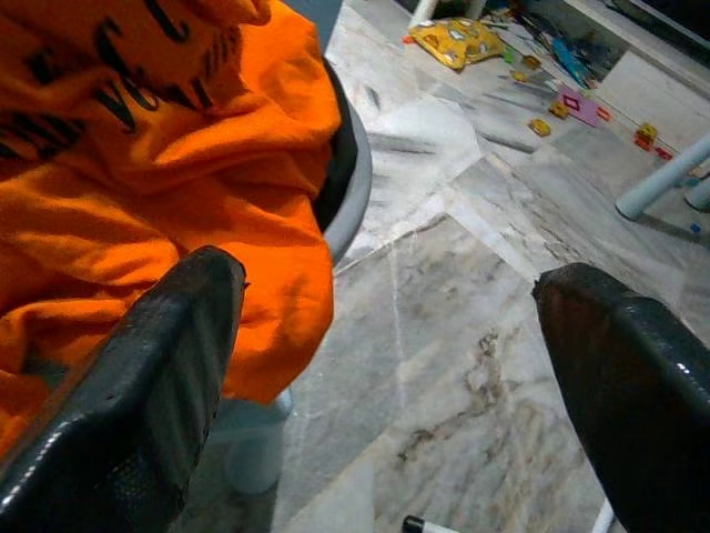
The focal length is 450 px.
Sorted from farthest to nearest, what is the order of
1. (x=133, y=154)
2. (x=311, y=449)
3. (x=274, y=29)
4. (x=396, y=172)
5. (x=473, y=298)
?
(x=396, y=172), (x=473, y=298), (x=311, y=449), (x=274, y=29), (x=133, y=154)

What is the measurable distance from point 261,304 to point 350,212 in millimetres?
88

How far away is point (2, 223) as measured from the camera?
141 millimetres

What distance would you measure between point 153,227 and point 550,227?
1260mm

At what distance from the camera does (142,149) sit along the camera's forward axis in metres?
0.17

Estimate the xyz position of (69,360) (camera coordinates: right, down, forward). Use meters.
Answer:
(-0.099, 0.034, 0.154)

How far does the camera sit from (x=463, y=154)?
4.421 ft

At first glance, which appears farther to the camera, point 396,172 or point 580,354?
point 396,172

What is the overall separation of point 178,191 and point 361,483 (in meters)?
0.66

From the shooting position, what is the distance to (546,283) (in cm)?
10.1

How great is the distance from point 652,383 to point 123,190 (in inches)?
6.98

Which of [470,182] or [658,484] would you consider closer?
[658,484]

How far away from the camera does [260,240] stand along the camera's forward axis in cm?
20.8

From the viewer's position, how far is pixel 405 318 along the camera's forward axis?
3.081 ft

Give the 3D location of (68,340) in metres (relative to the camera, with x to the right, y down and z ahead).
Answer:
(-0.099, 0.027, 0.153)

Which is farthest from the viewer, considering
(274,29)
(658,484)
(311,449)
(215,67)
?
(311,449)

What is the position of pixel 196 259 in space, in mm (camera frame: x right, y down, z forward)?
(-32, -1, 89)

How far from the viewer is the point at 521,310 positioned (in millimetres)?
1047

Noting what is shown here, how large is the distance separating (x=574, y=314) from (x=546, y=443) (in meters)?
0.91

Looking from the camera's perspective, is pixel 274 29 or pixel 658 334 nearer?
pixel 658 334

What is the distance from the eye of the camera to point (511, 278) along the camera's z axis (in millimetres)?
1099

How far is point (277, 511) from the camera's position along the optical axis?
66.6cm

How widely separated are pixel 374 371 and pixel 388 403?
65 mm
